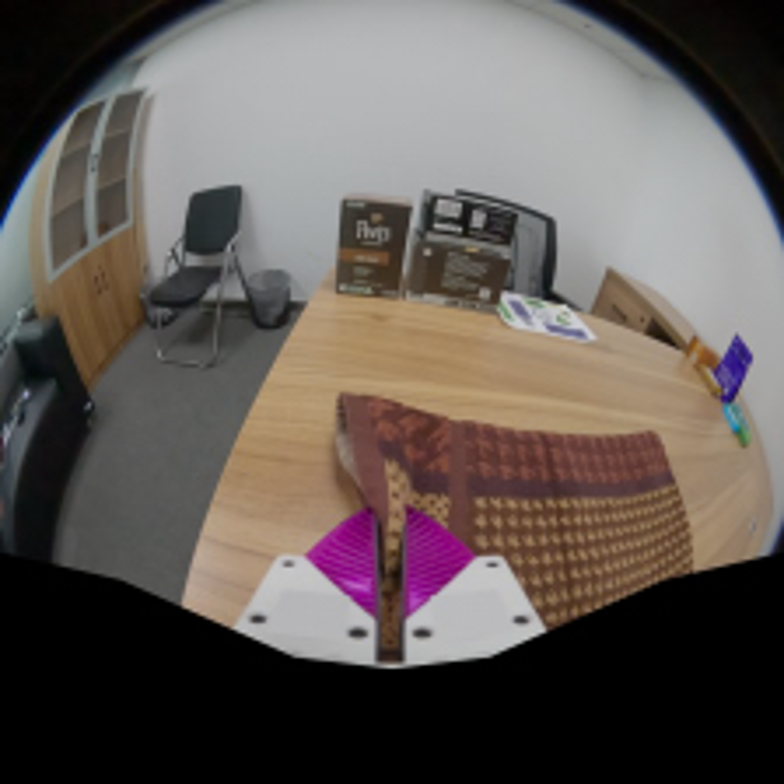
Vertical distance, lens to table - 20.3 centimetres
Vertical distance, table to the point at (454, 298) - 1.7 centimetres
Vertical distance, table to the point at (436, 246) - 9.1 centimetres
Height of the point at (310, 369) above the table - 0.0 centimetres
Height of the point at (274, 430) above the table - 0.0 centimetres
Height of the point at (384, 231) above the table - 10.5 centimetres
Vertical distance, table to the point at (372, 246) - 8.0 centimetres
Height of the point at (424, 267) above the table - 5.6 centimetres
